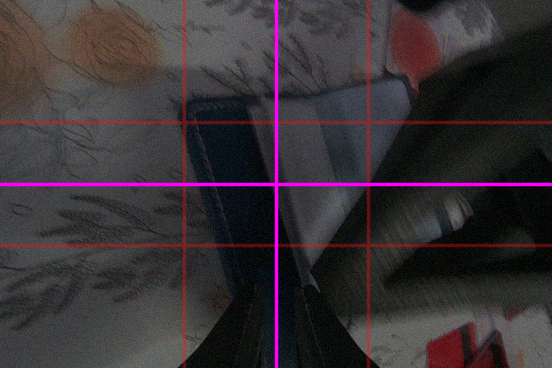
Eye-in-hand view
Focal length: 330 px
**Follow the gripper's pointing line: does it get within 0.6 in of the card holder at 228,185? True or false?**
False

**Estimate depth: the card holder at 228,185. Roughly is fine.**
5 in

